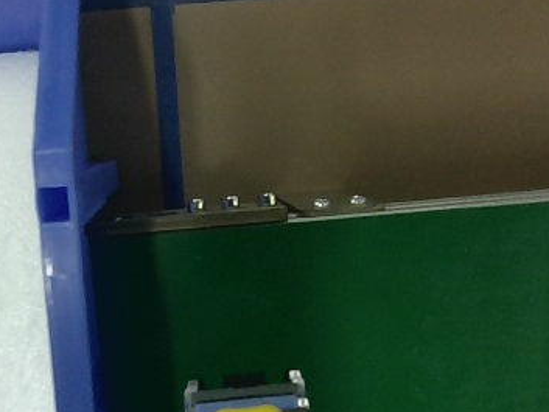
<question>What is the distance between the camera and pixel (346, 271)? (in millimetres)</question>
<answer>289mm</answer>
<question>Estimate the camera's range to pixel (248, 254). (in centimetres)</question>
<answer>28.2cm</answer>
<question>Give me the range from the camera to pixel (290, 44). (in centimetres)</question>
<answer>34.8cm</answer>
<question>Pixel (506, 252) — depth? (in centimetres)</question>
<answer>29.7cm</answer>
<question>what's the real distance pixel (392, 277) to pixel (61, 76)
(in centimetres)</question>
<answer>14.9cm</answer>
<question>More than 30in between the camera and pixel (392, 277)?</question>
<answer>no</answer>
